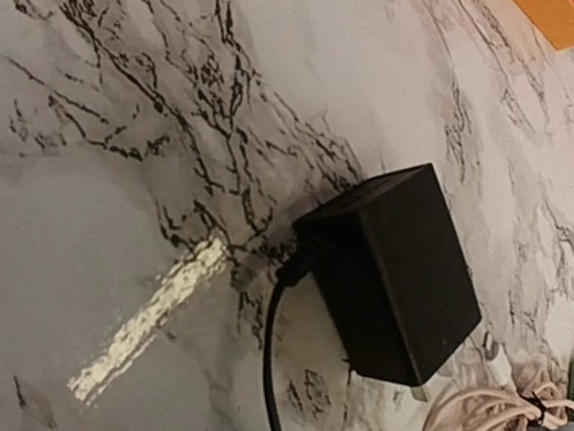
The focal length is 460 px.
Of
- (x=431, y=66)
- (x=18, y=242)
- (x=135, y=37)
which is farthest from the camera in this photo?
(x=431, y=66)

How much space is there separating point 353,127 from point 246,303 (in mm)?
63

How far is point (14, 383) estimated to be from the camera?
0.08 metres

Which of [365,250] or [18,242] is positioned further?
[365,250]

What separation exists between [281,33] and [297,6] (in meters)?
0.01

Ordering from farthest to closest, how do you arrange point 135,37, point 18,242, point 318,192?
point 318,192, point 135,37, point 18,242

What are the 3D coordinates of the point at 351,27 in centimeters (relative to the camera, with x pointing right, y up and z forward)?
(2.2, 6.3, 14.4)

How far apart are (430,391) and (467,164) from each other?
8.8 centimetres

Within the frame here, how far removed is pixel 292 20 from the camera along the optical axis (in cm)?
13.0

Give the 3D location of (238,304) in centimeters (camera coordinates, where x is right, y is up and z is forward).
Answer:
(-1.2, -2.1, 10.8)

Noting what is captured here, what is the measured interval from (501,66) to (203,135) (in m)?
0.17

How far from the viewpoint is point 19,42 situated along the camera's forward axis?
8.5 cm

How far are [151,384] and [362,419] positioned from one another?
6.7 centimetres

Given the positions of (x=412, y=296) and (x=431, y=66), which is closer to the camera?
(x=412, y=296)

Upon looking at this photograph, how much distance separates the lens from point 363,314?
0.11 m

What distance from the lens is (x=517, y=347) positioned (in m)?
0.18

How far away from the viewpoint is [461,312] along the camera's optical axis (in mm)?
117

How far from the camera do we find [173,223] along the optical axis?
10.1 centimetres

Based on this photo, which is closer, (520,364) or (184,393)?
(184,393)

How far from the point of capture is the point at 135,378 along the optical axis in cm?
9.2

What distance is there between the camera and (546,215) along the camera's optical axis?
211 mm

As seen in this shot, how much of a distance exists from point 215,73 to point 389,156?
6.3cm

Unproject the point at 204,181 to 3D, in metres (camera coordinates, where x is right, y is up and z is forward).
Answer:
(-0.020, 0.008, 0.107)
